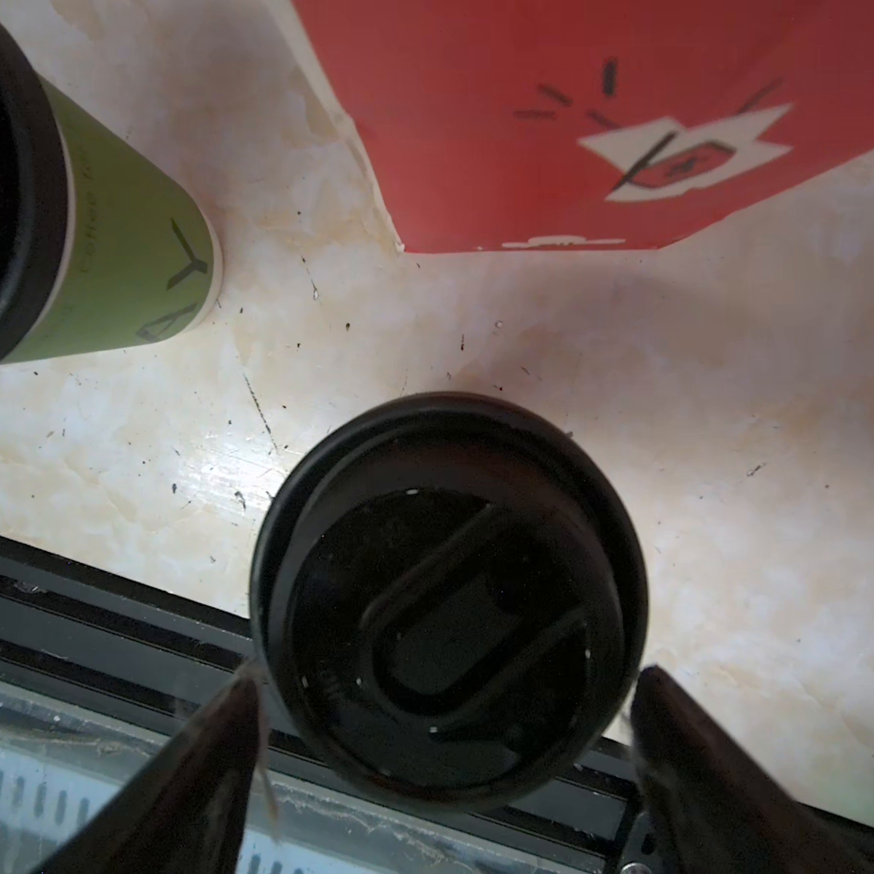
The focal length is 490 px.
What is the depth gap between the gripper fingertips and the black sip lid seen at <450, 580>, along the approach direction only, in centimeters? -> 1.0cm
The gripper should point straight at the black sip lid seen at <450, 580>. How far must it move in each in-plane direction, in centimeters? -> right: 0.2cm, up: 1.8cm
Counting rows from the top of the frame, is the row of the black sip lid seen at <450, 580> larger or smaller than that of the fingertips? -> smaller
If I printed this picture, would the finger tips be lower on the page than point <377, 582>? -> yes
